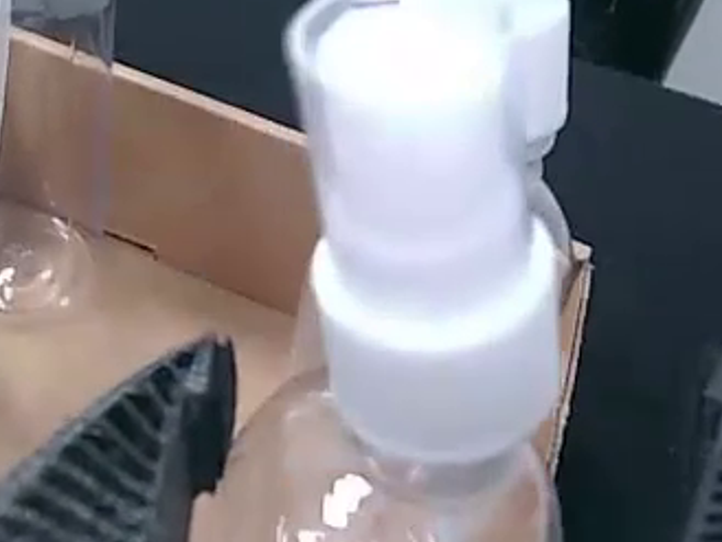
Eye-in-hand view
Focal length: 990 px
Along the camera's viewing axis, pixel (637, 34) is 180 cm out.
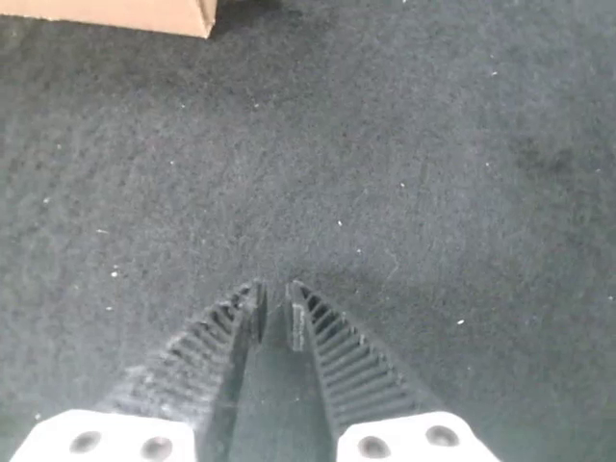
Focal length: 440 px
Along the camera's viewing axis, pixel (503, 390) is 14 cm out.
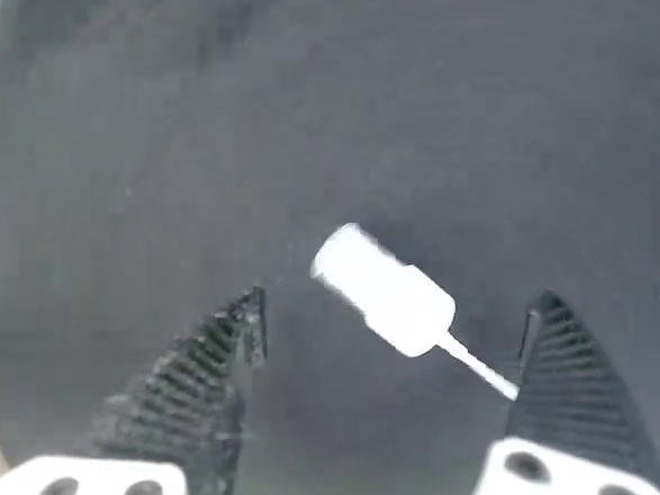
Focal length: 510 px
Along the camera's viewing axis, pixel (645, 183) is 17 cm out.
